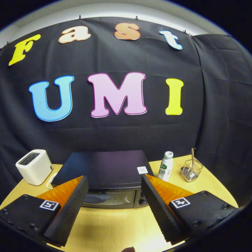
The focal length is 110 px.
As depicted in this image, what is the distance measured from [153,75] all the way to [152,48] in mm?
287

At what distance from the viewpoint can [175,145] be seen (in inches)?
35.71

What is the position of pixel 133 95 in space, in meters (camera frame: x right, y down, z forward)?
(0.053, -0.231, 0.749)

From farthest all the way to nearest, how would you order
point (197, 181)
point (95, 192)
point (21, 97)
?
point (21, 97) → point (197, 181) → point (95, 192)

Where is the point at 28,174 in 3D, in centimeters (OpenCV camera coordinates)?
(-46.6, 26.8, 35.4)

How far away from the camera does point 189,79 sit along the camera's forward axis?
31.05 inches

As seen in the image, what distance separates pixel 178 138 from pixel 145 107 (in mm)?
417

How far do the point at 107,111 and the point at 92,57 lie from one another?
0.452 m

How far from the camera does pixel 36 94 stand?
60.8cm

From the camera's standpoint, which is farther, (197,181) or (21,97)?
(21,97)

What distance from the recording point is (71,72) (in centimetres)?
63.2

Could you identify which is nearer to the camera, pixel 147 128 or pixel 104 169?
pixel 104 169

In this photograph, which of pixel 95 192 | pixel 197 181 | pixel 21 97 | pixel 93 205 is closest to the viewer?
pixel 95 192

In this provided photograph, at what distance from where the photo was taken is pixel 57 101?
0.662m

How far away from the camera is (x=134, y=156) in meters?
0.430

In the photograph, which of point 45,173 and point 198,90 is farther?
point 198,90

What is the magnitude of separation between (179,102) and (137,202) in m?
0.817

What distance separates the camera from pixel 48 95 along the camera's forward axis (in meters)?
0.636

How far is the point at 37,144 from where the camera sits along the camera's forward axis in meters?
0.677

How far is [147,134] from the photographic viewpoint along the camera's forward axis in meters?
0.833

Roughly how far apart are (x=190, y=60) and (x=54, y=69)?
1.129 m

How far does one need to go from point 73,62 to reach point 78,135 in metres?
0.601

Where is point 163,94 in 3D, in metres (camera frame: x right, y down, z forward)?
(0.272, -0.265, 0.780)
